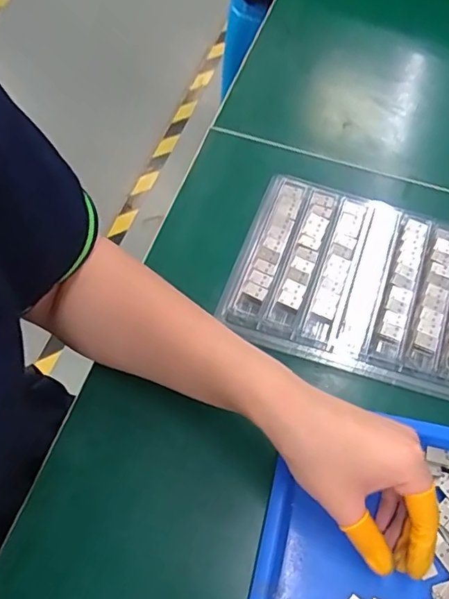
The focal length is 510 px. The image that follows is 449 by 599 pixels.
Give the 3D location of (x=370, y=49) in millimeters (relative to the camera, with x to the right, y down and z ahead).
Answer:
(184, -288, 679)

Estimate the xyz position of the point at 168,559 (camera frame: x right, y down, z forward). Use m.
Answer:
(-0.041, 0.190, 0.345)

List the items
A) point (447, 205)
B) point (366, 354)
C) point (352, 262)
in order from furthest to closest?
point (447, 205), point (352, 262), point (366, 354)

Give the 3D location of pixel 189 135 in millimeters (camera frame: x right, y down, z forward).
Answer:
(-94, -505, 1889)

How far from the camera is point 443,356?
0.378 meters

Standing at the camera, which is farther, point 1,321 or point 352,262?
point 352,262

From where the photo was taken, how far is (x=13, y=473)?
317 millimetres

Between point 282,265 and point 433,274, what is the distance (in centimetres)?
12.8

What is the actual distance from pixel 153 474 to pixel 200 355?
11.6 centimetres

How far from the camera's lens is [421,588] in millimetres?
282

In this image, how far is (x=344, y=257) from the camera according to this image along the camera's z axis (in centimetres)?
43.7

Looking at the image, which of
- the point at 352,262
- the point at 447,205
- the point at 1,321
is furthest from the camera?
the point at 447,205

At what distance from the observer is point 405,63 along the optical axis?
63.2 cm

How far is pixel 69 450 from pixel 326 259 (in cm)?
25.2

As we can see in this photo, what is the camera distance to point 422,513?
26.2 cm

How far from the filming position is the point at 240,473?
0.367 meters

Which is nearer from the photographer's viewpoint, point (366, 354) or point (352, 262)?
point (366, 354)

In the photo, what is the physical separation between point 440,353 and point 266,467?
0.534ft

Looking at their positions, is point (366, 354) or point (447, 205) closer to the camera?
point (366, 354)

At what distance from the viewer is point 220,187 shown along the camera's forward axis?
52.7cm

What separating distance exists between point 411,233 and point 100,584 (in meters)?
0.375

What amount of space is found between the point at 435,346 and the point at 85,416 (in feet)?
0.883

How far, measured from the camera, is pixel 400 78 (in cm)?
63.6
